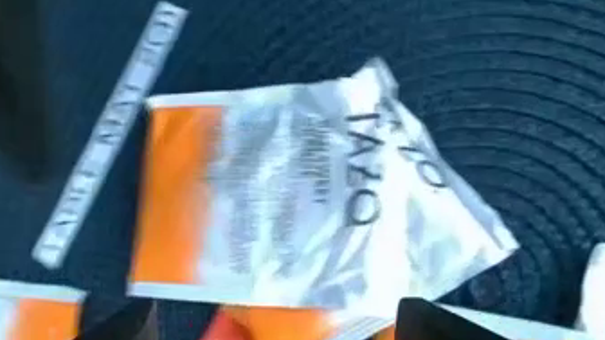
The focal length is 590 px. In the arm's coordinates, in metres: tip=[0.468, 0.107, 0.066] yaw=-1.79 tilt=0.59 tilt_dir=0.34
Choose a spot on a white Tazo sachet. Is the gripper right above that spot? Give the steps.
White Tazo sachet: pixel (307, 207)
Going straight down, the gripper lands at: (340, 312)
Error right in the image ≈ -0.008 m
Error up in the image ≈ 0.029 m
Image right, in the arm's axes = (cos(yaw), sin(yaw)) = (cos(-1.79), sin(-1.79)) = (-0.217, -0.976)
Image up, in the arm's axes = (-sin(yaw), cos(yaw)) = (0.976, -0.217)
Move = error right × image right + error up × image up = -0.008 × (-0.217, -0.976) + 0.029 × (0.976, -0.217) = (0.030, 0.002) m
New position = tip + move = (0.468, 0.107) + (0.030, 0.002) = (0.498, 0.109) m
Distance to move = √(0.030² + 0.002²) = 0.030 m
Lined up (within 0.02 m)? 0.030 ≥ 0.02, so no
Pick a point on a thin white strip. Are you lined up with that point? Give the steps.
Thin white strip: pixel (162, 27)
Going straight down, the gripper lands at: (340, 312)
Error right in the image ≈ -0.058 m
Error up in the image ≈ 0.094 m
Image right, in the arm's axes = (cos(yaw), sin(yaw)) = (cos(-1.79), sin(-1.79)) = (-0.217, -0.976)
Image up, in the arm's axes = (-sin(yaw), cos(yaw)) = (0.976, -0.217)
Move = error right × image right + error up × image up = -0.058 × (-0.217, -0.976) + 0.094 × (0.976, -0.217) = (0.104, 0.036) m
New position = tip + move = (0.468, 0.107) + (0.104, 0.036) = (0.572, 0.143) m
Distance to move = √(0.104² + 0.036²) = 0.110 m
Lined up (within 0.02 m)? 0.110 ≥ 0.02, so no
